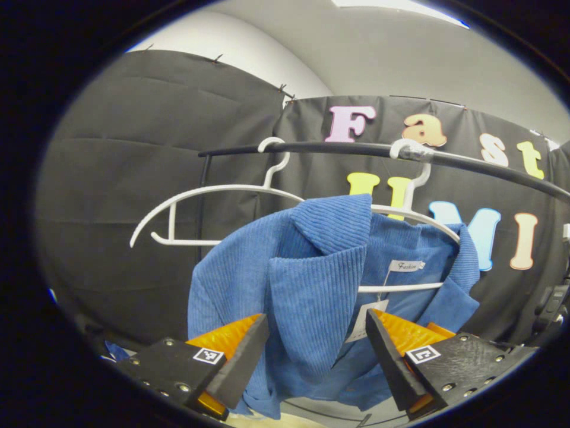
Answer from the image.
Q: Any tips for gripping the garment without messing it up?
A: Pinch a fold of the fabric gently and keep the jaws clear of the paper tag.
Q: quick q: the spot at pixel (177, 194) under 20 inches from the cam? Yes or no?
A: No
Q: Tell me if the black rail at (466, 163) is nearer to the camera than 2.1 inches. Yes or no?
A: No
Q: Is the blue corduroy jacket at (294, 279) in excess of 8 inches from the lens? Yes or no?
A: No
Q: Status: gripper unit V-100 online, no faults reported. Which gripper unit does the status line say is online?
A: The unit online is V-100.
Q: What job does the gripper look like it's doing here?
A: It seems to be handling a piece of clothing at a hanging rack, either putting it on a hanger or taking it off.
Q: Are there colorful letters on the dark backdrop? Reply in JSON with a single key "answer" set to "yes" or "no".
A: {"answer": "yes"}
